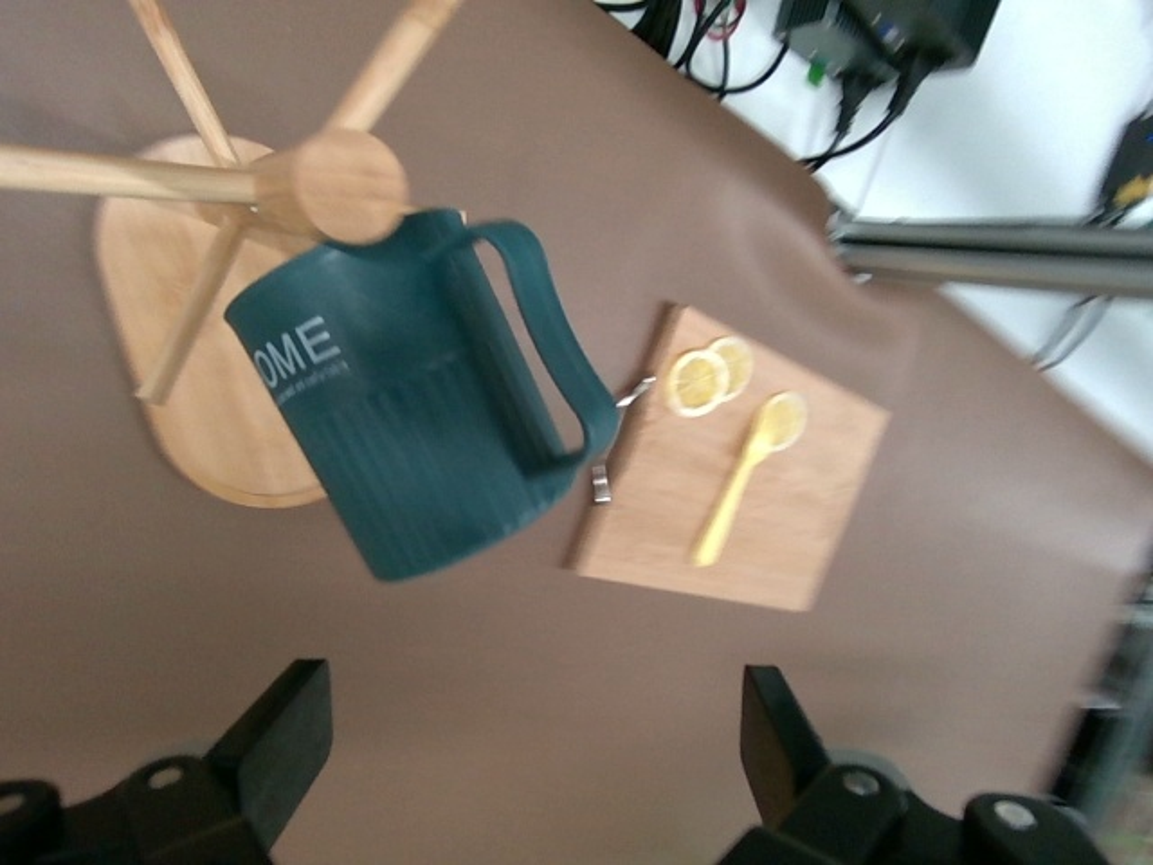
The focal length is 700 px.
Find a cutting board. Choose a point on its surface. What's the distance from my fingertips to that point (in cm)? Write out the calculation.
Where the fingertips would meet: pixel (538, 704), depth: about 16.4 cm
Cutting board: pixel (671, 467), depth: about 60.6 cm
Forward = object depth - fingertip depth = 60.6 - 16.4 = 44.2 cm
Right of the fingertips: about 8.7 cm
Down from the fingertips: about -3.9 cm
Distance = sqrt(forward^2 + right^2 + down^2) = sqrt(44.2^2 + 8.7^2 + (-3.9)^2) = 45.2 cm
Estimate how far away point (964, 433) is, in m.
0.893
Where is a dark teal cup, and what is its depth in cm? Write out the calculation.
Position in the image: (382, 346)
Edges: (305, 452), (561, 305)
Size in the image = sqrt((561 - 305)^2 + (452 - 305)^2) = 295 px
True size: about 8.5 cm
Depth = focal length * true size / size in the image = 700 * 8.5 / 295 = 20.2 cm
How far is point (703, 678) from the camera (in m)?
0.735
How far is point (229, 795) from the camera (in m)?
0.112
